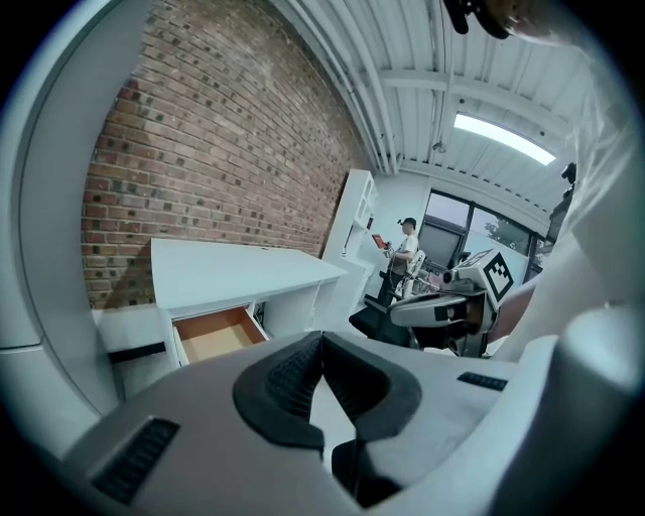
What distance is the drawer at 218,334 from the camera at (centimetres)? 50.4 centimetres.
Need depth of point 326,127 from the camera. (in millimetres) 1294 millimetres.
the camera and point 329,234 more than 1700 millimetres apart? Yes.
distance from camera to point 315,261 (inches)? 52.4 inches.
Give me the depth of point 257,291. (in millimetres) 498 millimetres.
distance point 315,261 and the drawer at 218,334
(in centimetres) 94.2 centimetres.
